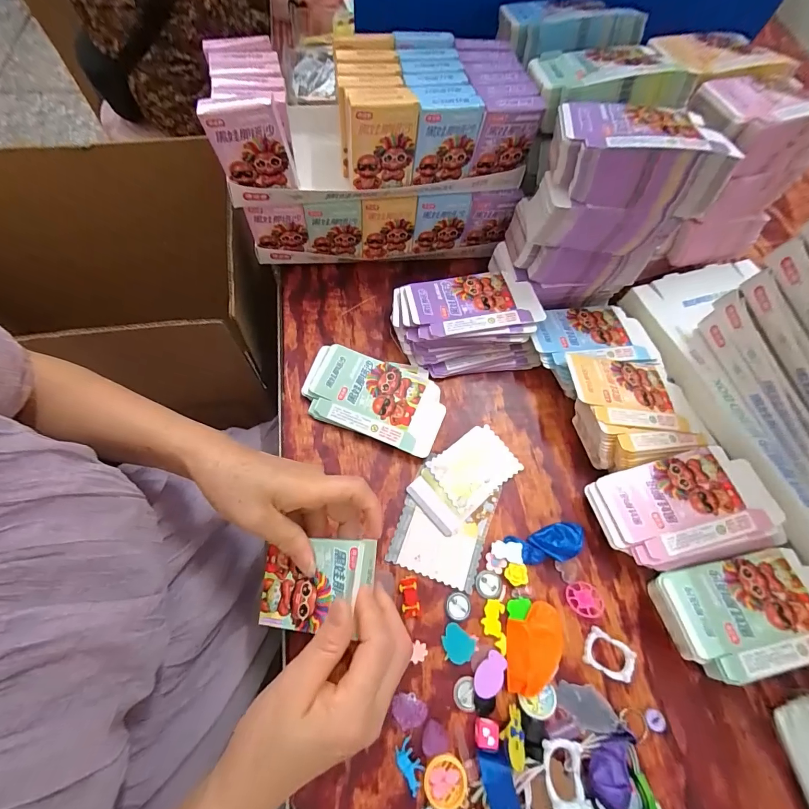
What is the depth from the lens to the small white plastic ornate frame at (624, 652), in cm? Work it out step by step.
Opposite edges: (584, 641), (634, 672)
Physical span parallel to the image plane ≈ 5.2 cm
Span in pixels = √((634 - 584)² + (672 - 641)²) = 59 px
Focal length ≈ 390 px
Depth = focal length · physical span / span in pixels = 390 · 5.2 / 59 = 34.4 cm
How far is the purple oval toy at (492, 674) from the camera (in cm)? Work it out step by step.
Opposite edges: (494, 649), (484, 699)
Physical span parallel to the image plane ≈ 4.4 cm
Span in pixels = √((494 - 484)² + (699 - 649)²) = 51 px
Depth = focal length · physical span / span in pixels = 390 · 4.4 / 51 = 33.6 cm
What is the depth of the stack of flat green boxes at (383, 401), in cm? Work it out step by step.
Opposite edges: (307, 373), (441, 423)
Physical span parallel to the image plane ≈ 16.1 cm
Span in pixels = √((441 - 307)² + (423 - 373)²) = 143 px
Depth = focal length · physical span / span in pixels = 390 · 16.1 / 143 = 43.9 cm
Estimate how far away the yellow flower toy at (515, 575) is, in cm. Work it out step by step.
Opposite edges: (503, 575), (528, 575)
Physical span parallel to the image plane ≈ 2.4 cm
Span in pixels = 528 - 503 = 25 px
Depth = focal length · physical span / span in pixels = 390 · 2.4 / 25 = 37.4 cm
